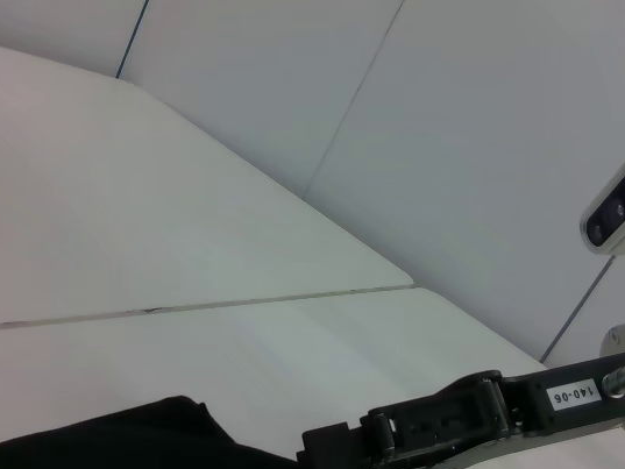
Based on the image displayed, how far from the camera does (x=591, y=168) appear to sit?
82.8 centimetres

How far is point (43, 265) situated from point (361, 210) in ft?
1.83

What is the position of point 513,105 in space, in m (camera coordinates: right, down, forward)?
(0.240, -0.154, 0.869)

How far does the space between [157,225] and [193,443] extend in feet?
1.09

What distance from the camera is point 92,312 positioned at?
44.7cm

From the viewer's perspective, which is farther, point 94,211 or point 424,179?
point 424,179

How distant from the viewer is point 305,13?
99.9 centimetres

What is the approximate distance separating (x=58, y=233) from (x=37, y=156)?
0.15 meters

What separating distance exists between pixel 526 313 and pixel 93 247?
1.777 feet

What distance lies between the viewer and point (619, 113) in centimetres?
81.4

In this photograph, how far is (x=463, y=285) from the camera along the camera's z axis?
2.952 feet

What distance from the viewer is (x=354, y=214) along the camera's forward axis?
0.97 m

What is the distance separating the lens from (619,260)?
2.668 ft

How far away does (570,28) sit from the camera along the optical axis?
0.84m

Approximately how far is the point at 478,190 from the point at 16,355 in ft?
2.11

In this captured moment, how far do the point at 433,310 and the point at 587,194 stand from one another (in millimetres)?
218

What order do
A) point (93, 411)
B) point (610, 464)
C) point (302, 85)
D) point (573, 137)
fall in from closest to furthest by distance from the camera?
point (93, 411), point (610, 464), point (573, 137), point (302, 85)

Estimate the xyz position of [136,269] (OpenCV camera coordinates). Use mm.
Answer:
(-134, 27, 535)

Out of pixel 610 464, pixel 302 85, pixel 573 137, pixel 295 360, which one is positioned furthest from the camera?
pixel 302 85

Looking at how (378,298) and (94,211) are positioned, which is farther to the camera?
(378,298)

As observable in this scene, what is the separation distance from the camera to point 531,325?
2.824 feet

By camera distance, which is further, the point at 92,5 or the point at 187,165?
the point at 92,5

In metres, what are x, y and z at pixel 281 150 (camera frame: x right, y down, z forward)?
(-0.045, -0.121, 1.026)
